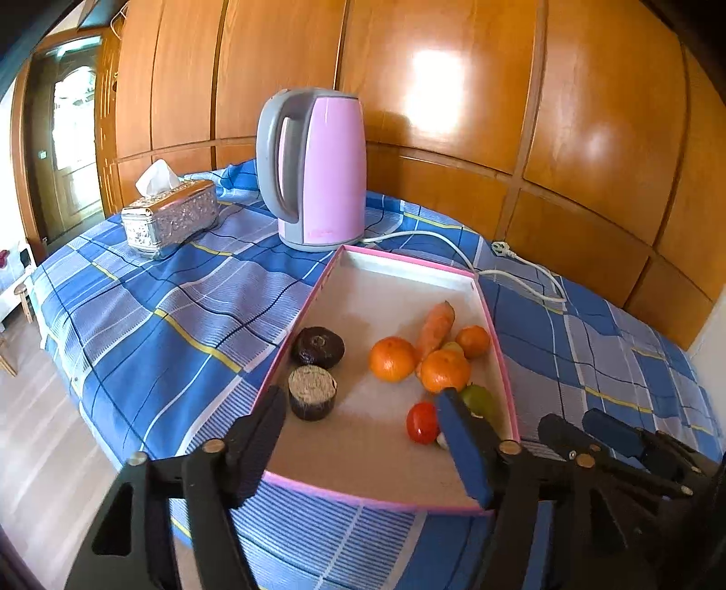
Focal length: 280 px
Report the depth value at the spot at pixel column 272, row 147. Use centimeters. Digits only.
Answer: 26.8
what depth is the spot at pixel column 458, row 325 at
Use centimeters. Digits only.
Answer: 30.4
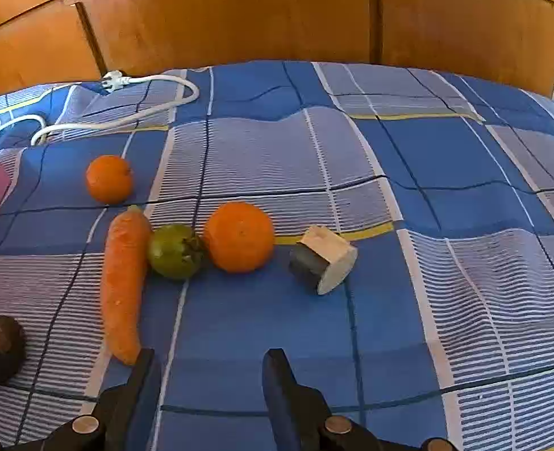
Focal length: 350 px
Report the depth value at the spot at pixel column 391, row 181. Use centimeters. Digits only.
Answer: 24.8
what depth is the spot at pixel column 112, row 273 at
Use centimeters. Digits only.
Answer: 17.6
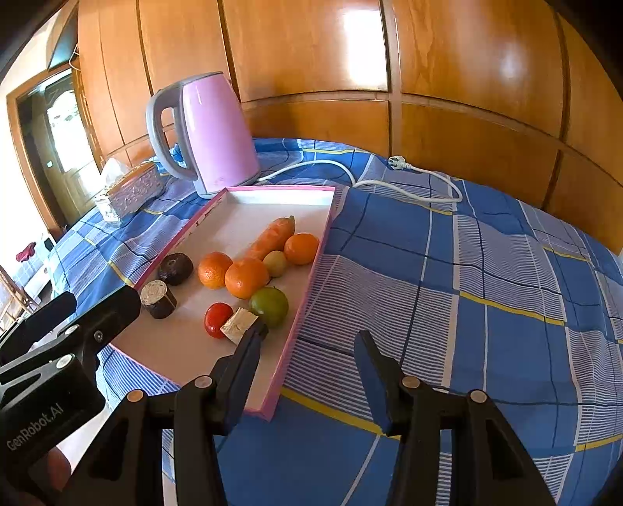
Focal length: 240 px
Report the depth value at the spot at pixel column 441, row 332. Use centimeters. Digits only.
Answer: 18.5
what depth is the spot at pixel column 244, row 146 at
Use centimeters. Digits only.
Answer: 38.8
